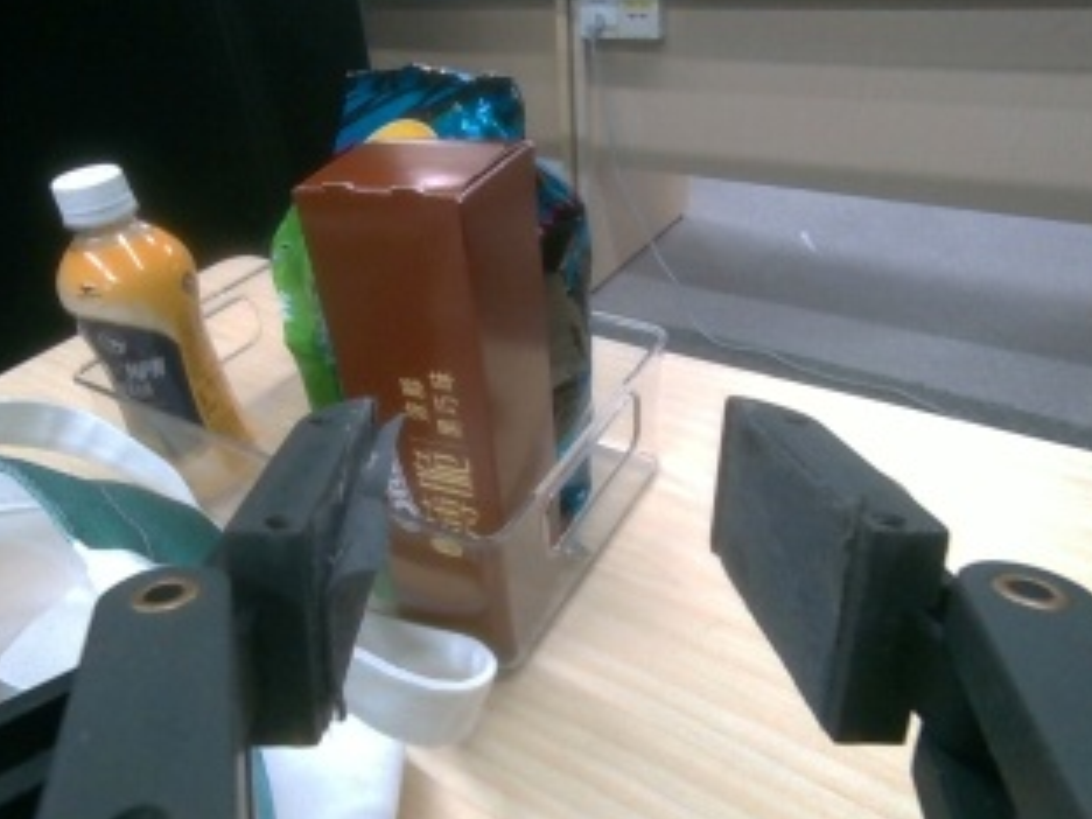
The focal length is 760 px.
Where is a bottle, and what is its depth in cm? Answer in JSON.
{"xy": [124, 278], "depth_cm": 32.3}
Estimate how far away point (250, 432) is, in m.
0.42
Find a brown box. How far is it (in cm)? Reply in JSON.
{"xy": [418, 208], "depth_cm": 19.7}
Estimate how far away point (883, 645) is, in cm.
7.2
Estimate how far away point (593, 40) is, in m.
1.50
